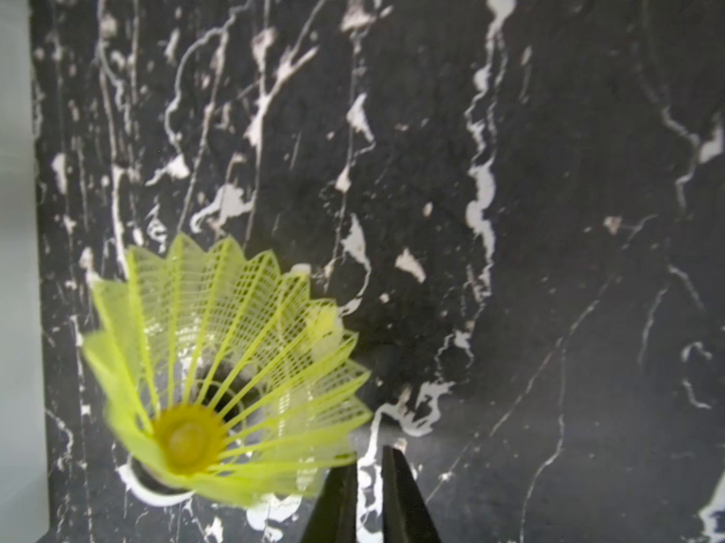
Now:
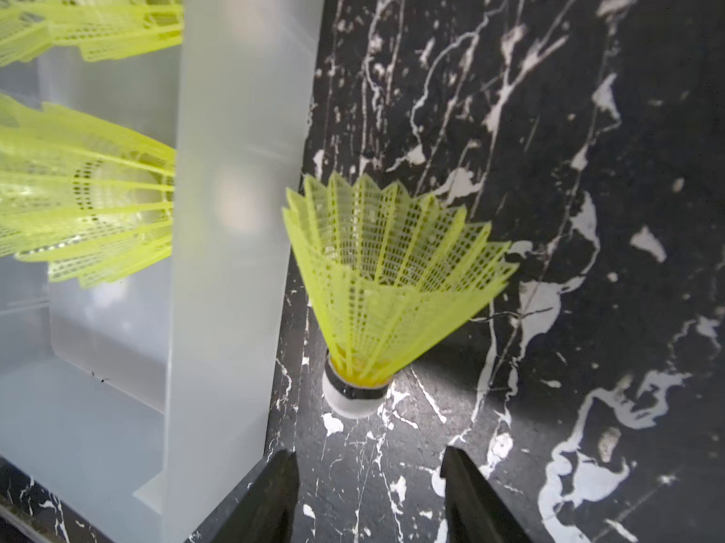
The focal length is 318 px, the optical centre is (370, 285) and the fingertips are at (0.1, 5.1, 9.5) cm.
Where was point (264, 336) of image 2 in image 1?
[23, 384]
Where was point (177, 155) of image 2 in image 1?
out of view
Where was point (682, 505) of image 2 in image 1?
[459, 497]
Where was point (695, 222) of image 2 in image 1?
[444, 245]
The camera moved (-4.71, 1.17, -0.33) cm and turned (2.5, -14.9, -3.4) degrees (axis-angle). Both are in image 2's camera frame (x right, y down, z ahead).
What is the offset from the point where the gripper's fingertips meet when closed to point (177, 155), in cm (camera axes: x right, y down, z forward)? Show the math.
Match in image 1: out of view, so can't triangulate
Depth by eye: about 7.9 cm
Right of the camera: about -4.8 cm
Down from the camera: about -3.0 cm
Offset = (right, down, depth) - fingertips = (-4.8, -3.0, 7.9) - (0.1, 5.1, 9.5) = (-4.9, -8.1, -1.6) cm
If I closed now, would that point be between the fingertips? no
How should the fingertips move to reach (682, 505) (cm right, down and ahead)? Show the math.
Match in image 1: (459, 497)
Lens distortion: small
Without the rotation = (459, 497) rotated by (-2.5, 14.9, 3.4) degrees = (547, 552)
Disparity in x = 547 - 682 = -135 px
Pixels from centre = 547 - 370 = 177 px
Depth = (focal length * move right - pixels from centre * move ahead) / disparity = (318 * (-4.71) - 177 * (-0.33)) / (-135) = (-1497.78 - (-58.41)) / (-135) = -1439.37 / (-135) = 10.7 cm
Right of the camera: about 10.5 cm
Down from the camera: about 7.0 cm
Offset = (right, down, depth) - fingertips = (10.5, 7.0, 10.7) - (0.1, 5.1, 9.5) = (10.4, 1.9, 1.2) cm
If I closed now, would that point be between the fingertips? no
